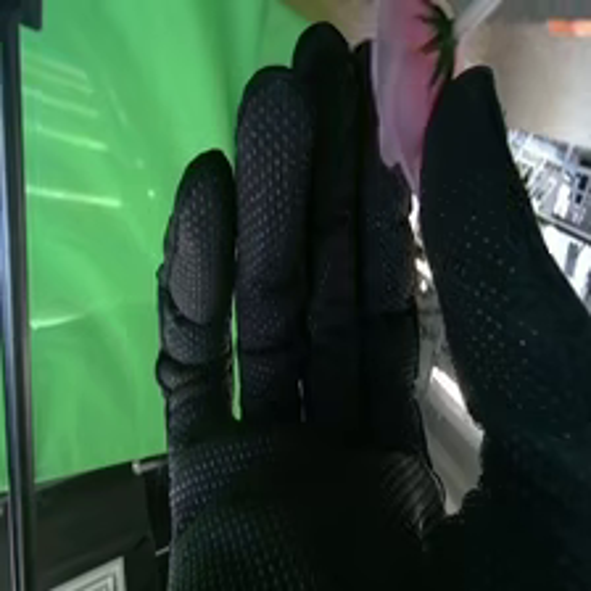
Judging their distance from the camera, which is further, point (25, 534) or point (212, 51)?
point (212, 51)

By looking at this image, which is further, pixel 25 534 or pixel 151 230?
pixel 151 230

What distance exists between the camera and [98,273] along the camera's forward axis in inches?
41.04

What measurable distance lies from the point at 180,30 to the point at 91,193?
42.5cm

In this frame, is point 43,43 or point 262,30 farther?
point 262,30

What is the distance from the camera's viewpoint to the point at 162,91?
1005 mm

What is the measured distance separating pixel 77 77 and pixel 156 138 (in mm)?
232

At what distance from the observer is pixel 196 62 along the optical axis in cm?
103.1

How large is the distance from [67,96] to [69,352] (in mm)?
494

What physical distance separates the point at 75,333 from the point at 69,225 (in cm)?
22.7

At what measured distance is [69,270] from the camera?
0.991 m

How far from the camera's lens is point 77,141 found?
3.016ft

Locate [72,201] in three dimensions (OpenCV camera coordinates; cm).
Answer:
(-72.7, -16.6, 95.0)

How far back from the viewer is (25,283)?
10.41 inches

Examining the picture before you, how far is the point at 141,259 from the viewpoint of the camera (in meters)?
1.108

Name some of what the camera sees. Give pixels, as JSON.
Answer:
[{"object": "pink flower", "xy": [402, 83]}]

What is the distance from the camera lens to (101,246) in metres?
1.029

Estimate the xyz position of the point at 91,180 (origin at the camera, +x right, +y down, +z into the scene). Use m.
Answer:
(-0.678, -0.207, 0.966)
